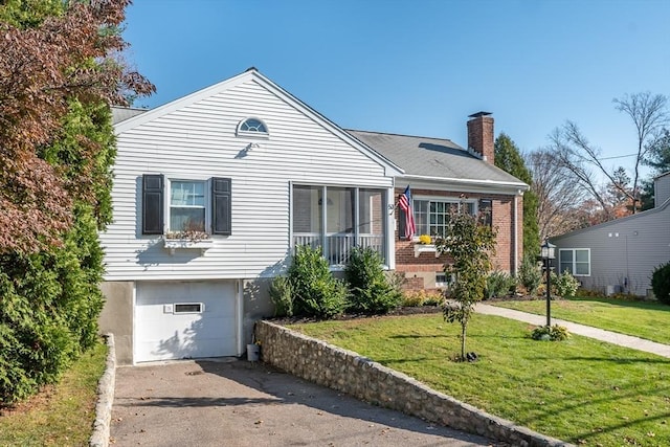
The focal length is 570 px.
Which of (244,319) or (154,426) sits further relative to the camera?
(244,319)

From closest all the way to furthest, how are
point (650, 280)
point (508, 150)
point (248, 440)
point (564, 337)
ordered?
1. point (248, 440)
2. point (564, 337)
3. point (650, 280)
4. point (508, 150)

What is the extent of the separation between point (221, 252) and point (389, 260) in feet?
15.0

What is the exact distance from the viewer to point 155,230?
12742 mm

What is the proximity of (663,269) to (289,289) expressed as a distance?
44.7ft

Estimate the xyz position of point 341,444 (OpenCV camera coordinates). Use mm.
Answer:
(84, 2733, 7016)

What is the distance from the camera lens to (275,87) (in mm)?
14312

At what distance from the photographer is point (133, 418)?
27.1 ft

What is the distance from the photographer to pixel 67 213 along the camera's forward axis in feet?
20.2

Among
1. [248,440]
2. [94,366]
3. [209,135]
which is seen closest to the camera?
[248,440]

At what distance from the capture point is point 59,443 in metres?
5.64

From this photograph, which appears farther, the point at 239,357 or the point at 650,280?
the point at 650,280

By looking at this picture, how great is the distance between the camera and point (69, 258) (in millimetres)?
7848

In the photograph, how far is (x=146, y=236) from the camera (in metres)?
12.8

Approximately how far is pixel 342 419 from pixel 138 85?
5.39 m

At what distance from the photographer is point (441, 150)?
65.9 ft

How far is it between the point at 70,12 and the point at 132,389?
6622 millimetres

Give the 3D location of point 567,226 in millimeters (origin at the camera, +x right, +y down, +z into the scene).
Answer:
(15533, 209, 37812)

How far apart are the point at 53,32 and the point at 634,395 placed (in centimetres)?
852

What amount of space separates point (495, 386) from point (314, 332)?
4.78m

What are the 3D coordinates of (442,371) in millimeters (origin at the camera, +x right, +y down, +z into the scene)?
(1706, 2347, 9016)

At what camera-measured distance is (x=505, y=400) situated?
7.64 metres
